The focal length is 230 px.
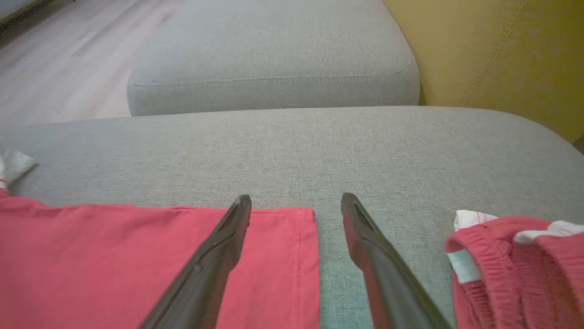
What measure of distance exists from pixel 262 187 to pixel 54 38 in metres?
2.276

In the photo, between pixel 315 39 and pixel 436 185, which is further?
pixel 315 39

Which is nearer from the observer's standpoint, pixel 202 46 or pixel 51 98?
pixel 202 46

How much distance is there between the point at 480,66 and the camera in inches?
12.71

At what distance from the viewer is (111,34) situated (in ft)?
4.501

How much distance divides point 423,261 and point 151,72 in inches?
18.81

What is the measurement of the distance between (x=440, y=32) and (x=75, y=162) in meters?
0.553

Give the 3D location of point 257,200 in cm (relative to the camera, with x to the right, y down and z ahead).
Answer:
(-2.8, 1.4, 17.9)

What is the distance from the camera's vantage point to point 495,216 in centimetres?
15.4

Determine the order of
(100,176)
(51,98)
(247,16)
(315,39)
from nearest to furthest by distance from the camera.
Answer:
(100,176) < (315,39) < (247,16) < (51,98)

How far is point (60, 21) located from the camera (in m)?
1.643

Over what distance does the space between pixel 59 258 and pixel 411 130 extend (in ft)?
1.059

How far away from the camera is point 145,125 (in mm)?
260

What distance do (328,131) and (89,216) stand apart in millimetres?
224

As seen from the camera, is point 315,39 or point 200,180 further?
point 315,39

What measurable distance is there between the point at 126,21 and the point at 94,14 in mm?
470

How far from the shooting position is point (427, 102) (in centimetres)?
42.9

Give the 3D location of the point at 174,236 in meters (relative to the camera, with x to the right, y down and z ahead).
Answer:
(-0.084, 0.039, 0.160)

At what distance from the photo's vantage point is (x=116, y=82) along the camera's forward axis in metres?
1.022

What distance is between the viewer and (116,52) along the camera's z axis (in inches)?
47.66

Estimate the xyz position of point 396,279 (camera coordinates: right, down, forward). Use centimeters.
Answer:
(3.0, 2.8, 6.4)

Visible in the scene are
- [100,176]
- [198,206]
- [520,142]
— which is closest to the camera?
[198,206]

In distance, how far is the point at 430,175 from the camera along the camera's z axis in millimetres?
193
